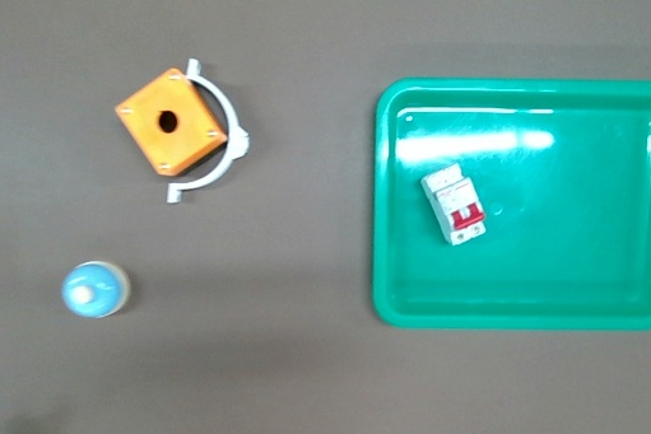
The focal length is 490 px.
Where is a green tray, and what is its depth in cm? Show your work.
Position in the image: (576, 163)
Edges: (533, 327), (535, 80)
Span in pixels = √((535 − 533)² + (327 − 80)²) = 247 px
Real span ≈ 26.0 cm
Distance from the camera = focal length × real span / span in pixels = 490 × 26.0 / 247 = 51.6 cm
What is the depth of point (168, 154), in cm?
47.6
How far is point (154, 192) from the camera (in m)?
0.543
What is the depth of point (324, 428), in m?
0.581
